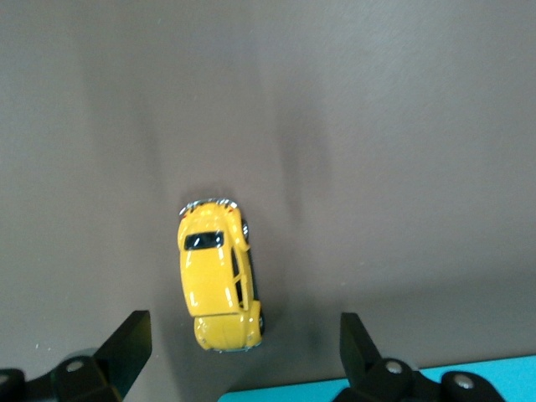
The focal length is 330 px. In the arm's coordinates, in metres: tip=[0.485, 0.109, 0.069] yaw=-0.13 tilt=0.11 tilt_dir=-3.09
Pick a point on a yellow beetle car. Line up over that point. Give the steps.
Yellow beetle car: at (216, 274)
Where the gripper would land: (266, 268)
Offset right in the picture ≈ -0.028 m
Offset up in the picture ≈ 0.007 m
Picture right, in the arm's axes = (cos(yaw), sin(yaw)) = (cos(-0.13), sin(-0.13)) = (0.992, -0.130)
Picture up, in the arm's axes = (-sin(yaw), cos(yaw)) = (0.130, 0.992)
Move = offset right · picture right + offset up · picture up = -0.028 · (0.992, -0.130) + 0.007 · (0.130, 0.992) = (-0.027, 0.011) m
Target = tip + move = (0.485, 0.109) + (-0.027, 0.011) = (0.458, 0.120) m
Length of the move = √((-0.027)² + 0.011²) = 0.029 m
Lined up before the move (within 0.02 m)? 0.029 ≥ 0.02, so no
